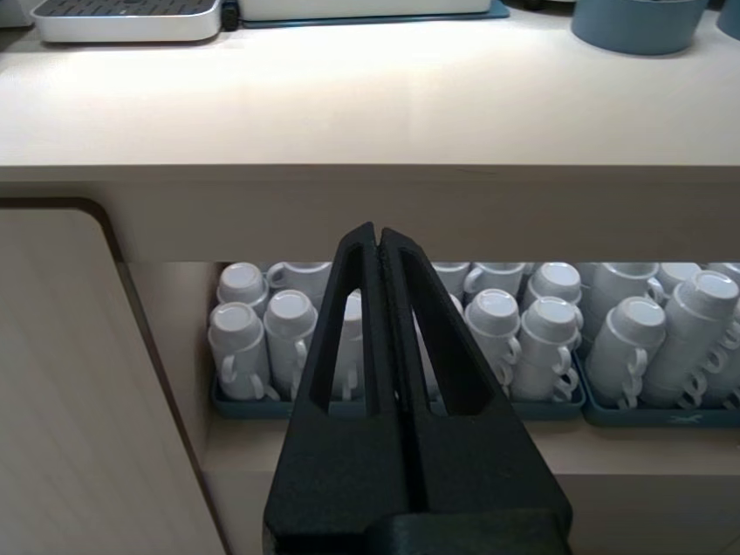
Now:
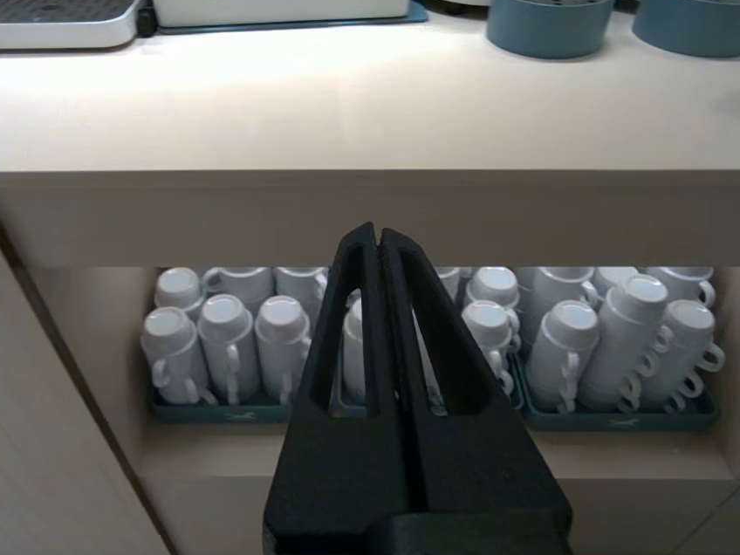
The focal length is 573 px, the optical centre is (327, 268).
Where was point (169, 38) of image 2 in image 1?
[252, 32]
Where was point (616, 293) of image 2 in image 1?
[685, 290]
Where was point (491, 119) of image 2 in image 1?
[600, 115]
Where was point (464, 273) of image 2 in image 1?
[527, 269]
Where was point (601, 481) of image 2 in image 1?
[664, 477]
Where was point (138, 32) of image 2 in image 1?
[222, 26]
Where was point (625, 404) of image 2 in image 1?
[686, 400]
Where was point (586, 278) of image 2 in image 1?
[652, 275]
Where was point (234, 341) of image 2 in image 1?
[302, 337]
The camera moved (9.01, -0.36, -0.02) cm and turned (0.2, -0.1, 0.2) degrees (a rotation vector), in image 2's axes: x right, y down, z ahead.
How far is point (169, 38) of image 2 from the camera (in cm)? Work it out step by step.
Same point in image 1: (252, 32)
Lens distortion: small
Corrected for the turn = (252, 32) rotated by (-0.2, 0.1, -0.2) degrees = (252, 35)
Parallax in x = 252 - 169 = 83 px
Pixels from centre = 252 - 327 = -75 px
Depth = (focal length * move right - pixels from centre * move ahead) / parallax = (573 * 9.01 - (-75) * (-0.02)) / 83 = (5162.73 - 1.5) / 83 = 5161.23 / 83 = 62.2 cm
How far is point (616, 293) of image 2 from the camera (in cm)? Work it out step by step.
Same point in image 1: (685, 290)
Lens distortion: small
Corrected for the turn = (685, 290) rotated by (-0.2, 0.1, -0.2) degrees = (687, 291)
Parallax in x = 687 - 616 = 71 px
Pixels from centre = 687 - 327 = 360 px
Depth = (focal length * move right - pixels from centre * move ahead) / parallax = (573 * 9.01 - 360 * (-0.02)) / 71 = (5162.73 - (-7.2)) / 71 = 5169.93 / 71 = 72.8 cm
